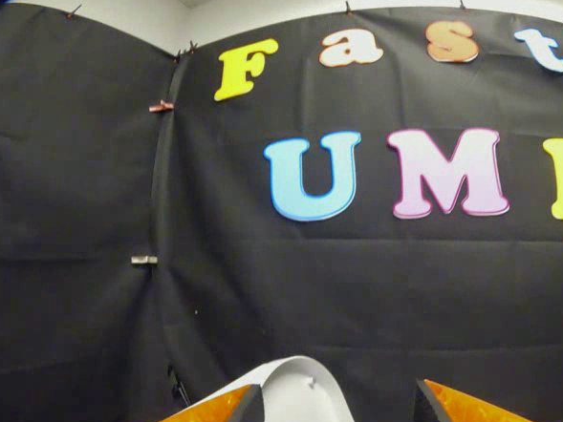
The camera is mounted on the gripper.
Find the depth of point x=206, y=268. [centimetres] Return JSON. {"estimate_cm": 111}
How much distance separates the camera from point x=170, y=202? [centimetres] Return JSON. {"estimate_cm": 125}
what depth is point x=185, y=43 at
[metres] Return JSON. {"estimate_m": 1.74}
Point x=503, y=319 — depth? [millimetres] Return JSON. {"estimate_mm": 658}
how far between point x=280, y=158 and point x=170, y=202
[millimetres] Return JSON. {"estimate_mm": 507}
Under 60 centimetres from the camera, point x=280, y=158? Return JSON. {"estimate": false}
